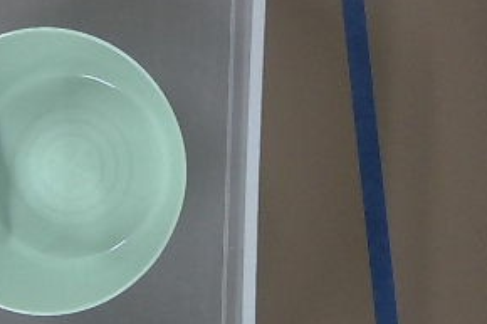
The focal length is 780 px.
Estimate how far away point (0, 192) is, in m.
0.37
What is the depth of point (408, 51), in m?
0.36
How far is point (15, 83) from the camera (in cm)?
36.7
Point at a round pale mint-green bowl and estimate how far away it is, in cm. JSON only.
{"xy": [47, 143], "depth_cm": 37.1}
